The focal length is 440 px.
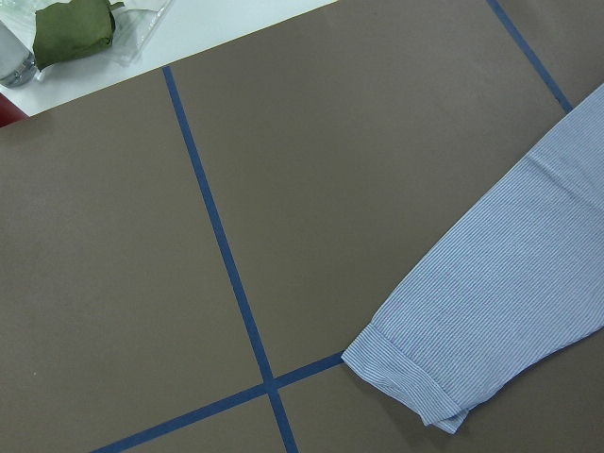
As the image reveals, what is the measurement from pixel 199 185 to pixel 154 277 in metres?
0.110

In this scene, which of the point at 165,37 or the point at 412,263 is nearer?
the point at 412,263

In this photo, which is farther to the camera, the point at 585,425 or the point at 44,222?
the point at 44,222

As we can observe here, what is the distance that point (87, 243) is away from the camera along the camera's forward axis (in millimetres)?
471

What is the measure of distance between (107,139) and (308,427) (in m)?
0.386

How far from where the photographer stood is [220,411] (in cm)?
40.5

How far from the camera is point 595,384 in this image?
38.4cm

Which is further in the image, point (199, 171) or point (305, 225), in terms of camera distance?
point (199, 171)

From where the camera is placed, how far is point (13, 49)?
0.630 meters

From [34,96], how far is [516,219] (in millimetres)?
675

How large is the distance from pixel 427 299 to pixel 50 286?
38.5 centimetres

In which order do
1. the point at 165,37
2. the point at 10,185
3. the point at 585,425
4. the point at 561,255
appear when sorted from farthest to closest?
the point at 165,37 > the point at 10,185 > the point at 561,255 > the point at 585,425

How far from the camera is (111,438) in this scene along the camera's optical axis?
405mm

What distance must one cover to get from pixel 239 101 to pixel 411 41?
0.706 feet

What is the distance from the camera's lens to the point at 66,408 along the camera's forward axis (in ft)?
1.369

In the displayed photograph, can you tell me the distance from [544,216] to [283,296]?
27.1cm

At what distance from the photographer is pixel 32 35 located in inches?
26.05

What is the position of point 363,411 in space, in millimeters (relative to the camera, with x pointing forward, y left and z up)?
(394, -55, -163)

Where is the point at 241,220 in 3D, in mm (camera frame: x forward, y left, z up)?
(465, 65, 9)

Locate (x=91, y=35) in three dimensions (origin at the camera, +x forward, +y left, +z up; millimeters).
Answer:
(641, 309, 284)

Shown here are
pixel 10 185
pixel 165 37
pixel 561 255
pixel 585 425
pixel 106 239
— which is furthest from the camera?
pixel 165 37

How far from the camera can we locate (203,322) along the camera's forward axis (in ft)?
1.420

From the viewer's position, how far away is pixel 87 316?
1.461ft
